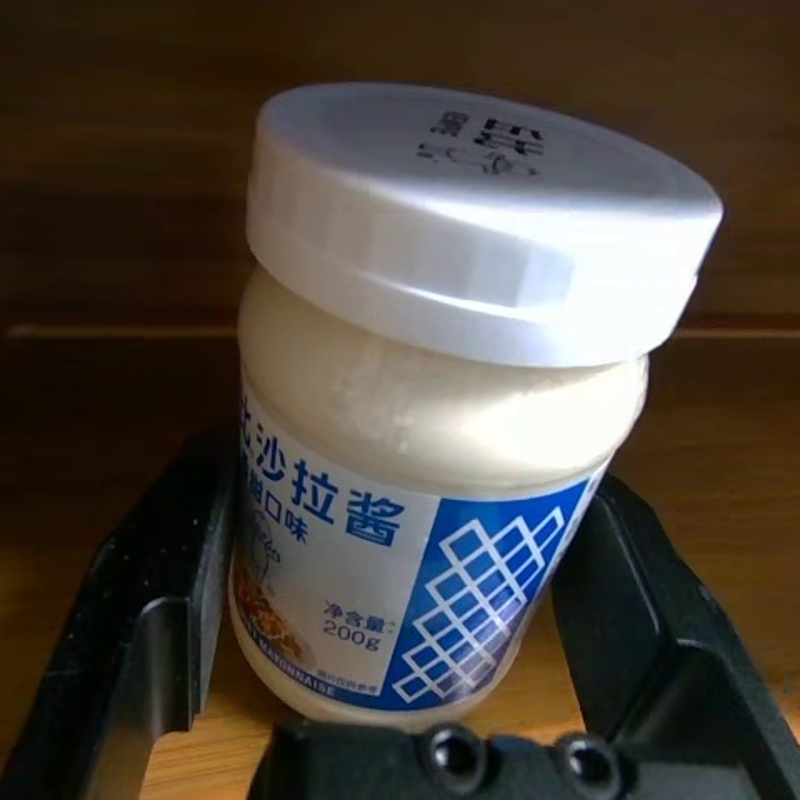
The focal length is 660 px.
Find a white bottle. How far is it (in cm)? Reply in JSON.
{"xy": [477, 259], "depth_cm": 5.6}
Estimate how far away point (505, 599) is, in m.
0.08
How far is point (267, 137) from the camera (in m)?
0.07
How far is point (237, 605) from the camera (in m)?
0.10
